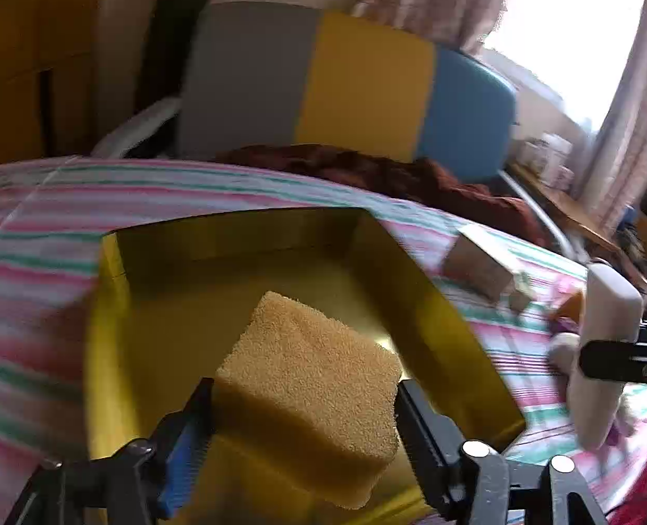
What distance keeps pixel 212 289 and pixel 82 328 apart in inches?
5.05

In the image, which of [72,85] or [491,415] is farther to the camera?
[72,85]

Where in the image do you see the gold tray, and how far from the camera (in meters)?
(432, 319), 0.284 meters

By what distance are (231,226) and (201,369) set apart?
0.140 metres

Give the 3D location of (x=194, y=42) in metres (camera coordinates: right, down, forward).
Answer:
(-0.377, -0.696, 0.761)

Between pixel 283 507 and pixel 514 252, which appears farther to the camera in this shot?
pixel 514 252

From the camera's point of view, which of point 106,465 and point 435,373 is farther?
point 435,373

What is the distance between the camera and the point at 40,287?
23.1 cm

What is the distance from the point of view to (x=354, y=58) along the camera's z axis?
836 mm

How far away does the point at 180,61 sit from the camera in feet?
2.722

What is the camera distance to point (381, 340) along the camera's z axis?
0.286 meters

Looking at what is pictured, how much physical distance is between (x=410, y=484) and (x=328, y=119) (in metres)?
0.947

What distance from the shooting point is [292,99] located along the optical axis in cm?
88.0

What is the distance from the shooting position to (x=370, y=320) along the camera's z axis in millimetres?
302

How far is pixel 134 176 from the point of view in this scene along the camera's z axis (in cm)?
41.4

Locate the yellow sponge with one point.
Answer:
[312,392]

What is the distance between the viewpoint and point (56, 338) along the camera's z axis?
0.200 m

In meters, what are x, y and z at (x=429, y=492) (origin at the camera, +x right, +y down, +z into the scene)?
(0.029, 0.058, 0.064)

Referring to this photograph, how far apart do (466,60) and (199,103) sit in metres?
0.893
